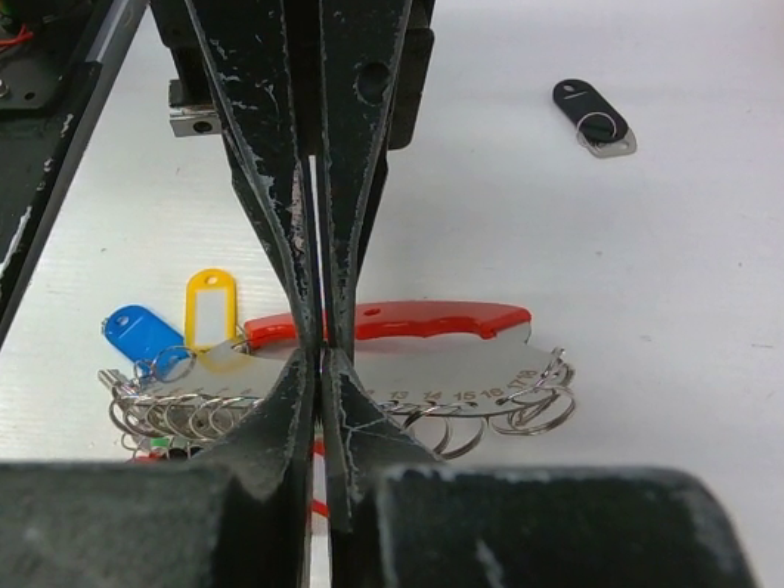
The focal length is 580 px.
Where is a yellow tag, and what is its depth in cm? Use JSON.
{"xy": [211, 309], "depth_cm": 26.0}
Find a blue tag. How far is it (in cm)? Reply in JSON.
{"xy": [143, 334], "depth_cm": 25.4}
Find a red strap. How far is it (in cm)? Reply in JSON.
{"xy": [424, 322], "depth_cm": 23.3}
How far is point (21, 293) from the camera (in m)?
0.276
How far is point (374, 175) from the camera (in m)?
0.144
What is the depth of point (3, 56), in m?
0.356
